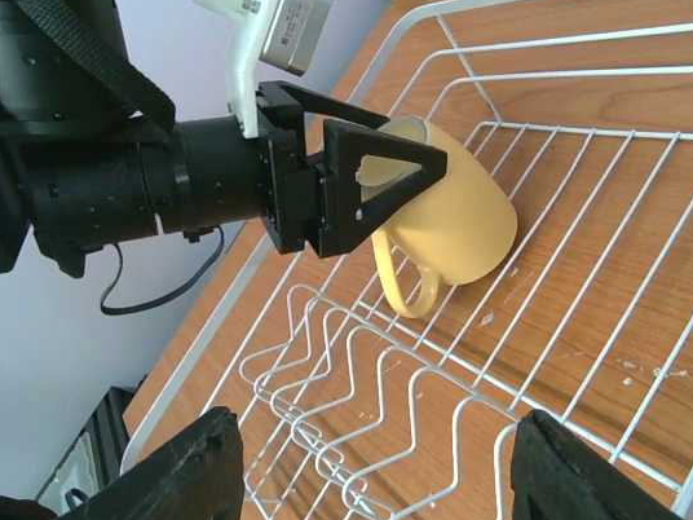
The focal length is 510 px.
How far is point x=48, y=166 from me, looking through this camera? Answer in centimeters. 22.2 cm
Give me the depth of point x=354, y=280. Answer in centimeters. 46.9 cm
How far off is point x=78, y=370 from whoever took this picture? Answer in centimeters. 71.5 cm
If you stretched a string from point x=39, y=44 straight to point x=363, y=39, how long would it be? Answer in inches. 25.8 in
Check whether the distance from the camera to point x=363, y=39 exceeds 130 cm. no
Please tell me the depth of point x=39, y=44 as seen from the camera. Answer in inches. 7.5 in
